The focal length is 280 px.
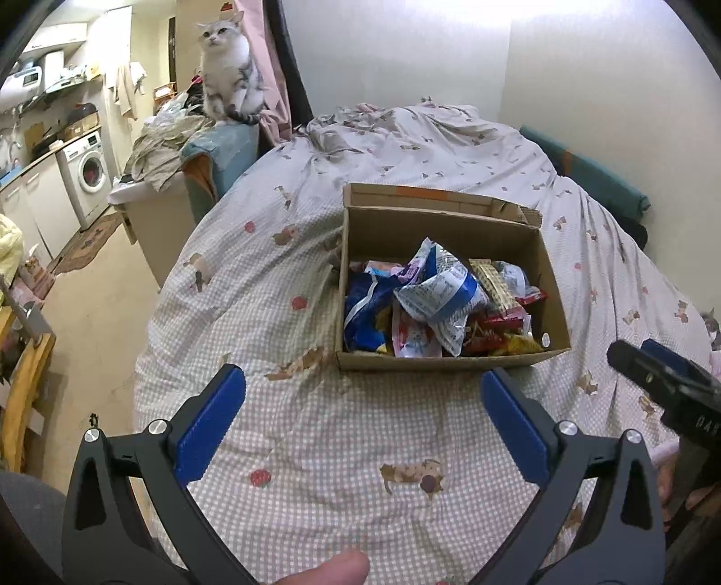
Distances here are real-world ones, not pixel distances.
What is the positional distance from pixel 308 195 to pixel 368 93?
1124mm

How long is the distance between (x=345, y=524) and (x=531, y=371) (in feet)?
0.998

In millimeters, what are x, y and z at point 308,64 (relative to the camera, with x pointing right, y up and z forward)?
(-295, 1225, 1127)

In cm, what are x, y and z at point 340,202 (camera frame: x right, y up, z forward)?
(-4.7, 19.3, 60.1)

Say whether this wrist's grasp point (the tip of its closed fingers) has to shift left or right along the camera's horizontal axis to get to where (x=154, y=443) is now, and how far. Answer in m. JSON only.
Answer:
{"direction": "left", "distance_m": 0.059}

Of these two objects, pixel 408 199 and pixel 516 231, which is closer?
pixel 516 231

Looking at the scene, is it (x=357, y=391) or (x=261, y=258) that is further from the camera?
(x=261, y=258)

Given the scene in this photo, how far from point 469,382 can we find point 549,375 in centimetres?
13.2

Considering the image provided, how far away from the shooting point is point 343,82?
48.67 inches

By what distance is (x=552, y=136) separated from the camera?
3.588ft

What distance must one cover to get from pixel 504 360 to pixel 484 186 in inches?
25.27

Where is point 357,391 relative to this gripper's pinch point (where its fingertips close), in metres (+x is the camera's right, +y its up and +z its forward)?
(-0.005, -0.082, 0.171)

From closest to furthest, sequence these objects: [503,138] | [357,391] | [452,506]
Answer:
[452,506] < [357,391] < [503,138]

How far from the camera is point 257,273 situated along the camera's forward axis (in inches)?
16.39

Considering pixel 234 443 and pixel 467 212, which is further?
pixel 467 212

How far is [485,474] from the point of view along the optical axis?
0.228 m

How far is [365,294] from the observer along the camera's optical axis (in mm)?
286

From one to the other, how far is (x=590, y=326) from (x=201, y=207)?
75.9 cm

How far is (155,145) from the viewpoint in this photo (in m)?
0.550

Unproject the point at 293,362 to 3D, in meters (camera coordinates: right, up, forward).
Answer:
(-0.085, -0.090, 0.328)

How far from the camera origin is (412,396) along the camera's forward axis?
30.1 cm

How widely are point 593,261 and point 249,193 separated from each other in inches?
30.01

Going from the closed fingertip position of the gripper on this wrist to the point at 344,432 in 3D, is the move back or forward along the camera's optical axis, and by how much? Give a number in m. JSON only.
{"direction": "forward", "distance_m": 0.129}

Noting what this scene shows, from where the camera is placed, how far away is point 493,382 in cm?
9.8

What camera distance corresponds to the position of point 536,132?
1146 mm

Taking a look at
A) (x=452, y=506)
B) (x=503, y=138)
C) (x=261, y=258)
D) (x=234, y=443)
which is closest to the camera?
(x=452, y=506)

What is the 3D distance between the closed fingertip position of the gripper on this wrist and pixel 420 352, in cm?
17.6
